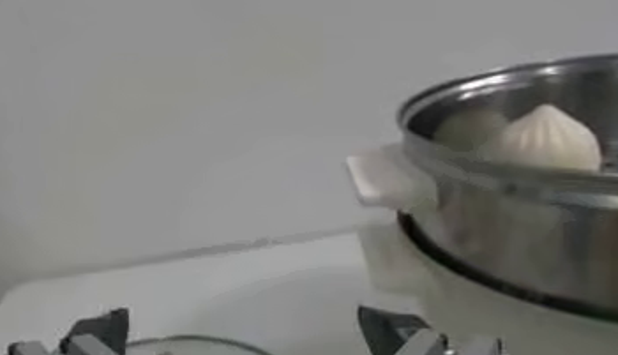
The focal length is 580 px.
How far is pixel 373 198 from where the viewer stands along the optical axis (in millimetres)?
353

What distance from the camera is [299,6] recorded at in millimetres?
667

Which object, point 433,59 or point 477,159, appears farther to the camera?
point 433,59

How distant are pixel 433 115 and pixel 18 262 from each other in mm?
550

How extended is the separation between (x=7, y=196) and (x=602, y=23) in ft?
2.43

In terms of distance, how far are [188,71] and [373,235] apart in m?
0.35

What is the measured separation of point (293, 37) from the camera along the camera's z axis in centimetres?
67.6

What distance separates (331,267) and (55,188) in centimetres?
34.9

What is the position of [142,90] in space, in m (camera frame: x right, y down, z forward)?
(-0.198, -0.102, 0.666)

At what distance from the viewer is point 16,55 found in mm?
629

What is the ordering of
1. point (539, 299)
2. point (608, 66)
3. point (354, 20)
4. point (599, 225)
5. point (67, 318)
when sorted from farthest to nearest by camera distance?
point (354, 20) > point (67, 318) > point (608, 66) > point (539, 299) > point (599, 225)

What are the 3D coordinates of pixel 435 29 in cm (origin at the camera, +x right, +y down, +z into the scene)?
(14.1, -17.1, 70.0)

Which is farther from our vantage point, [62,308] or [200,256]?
[200,256]

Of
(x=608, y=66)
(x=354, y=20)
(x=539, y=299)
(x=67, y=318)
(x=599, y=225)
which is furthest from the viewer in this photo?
(x=354, y=20)

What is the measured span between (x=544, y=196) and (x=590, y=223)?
22 millimetres

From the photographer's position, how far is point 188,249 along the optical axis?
0.73m

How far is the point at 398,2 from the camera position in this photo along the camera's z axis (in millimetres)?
684

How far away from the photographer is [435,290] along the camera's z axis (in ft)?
1.19

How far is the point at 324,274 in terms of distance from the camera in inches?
26.04

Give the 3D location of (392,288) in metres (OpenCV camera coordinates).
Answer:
(0.051, 0.070, 0.379)

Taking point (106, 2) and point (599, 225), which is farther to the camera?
point (106, 2)

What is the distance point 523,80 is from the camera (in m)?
0.51

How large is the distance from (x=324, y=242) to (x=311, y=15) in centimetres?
27.4
